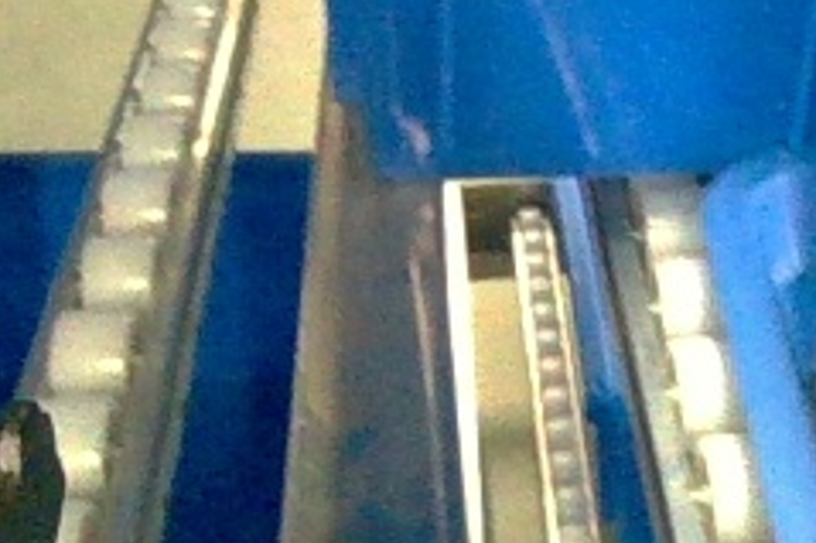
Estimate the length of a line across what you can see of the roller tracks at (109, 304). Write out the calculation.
Actual size ≈ 4.4 cm
Endpoints: (51, 294), (195, 320)
Size in the image = √((195 - 51)² + (320 - 294)²) = 146 px
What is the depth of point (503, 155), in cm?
39.8
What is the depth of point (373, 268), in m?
0.370
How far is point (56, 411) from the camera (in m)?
0.367
